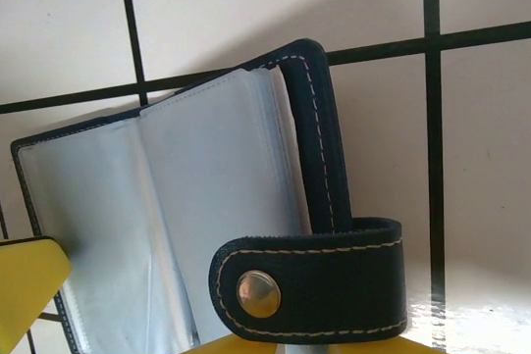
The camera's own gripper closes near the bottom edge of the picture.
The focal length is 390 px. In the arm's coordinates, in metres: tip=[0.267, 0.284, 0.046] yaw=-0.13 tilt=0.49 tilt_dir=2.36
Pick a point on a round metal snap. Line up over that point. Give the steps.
Round metal snap: at (258, 293)
Where the gripper would land: (348, 284)
Offset right in the image ≈ 0.000 m
Offset up in the image ≈ 0.021 m, ignoring height (the point only appears below the landing spot because of the viewpoint)
Image right, in the arm's axes = (cos(yaw), sin(yaw)) = (cos(-0.13), sin(-0.13)) = (0.992, -0.130)
Image up, in the arm's axes = (-sin(yaw), cos(yaw)) = (0.130, 0.992)
Move = offset right * image right + offset up * image up = 0.000 * (0.992, -0.130) + 0.021 * (0.130, 0.992) = (0.003, 0.021) m
Goal = tip + move = (0.267, 0.284) + (0.003, 0.021) = (0.270, 0.305) m
Length of the move = sqrt(0.003^2 + 0.021^2) = 0.021 m
Lined up to begin with (within 0.02 m)? 0.021 >= 0.02, so no
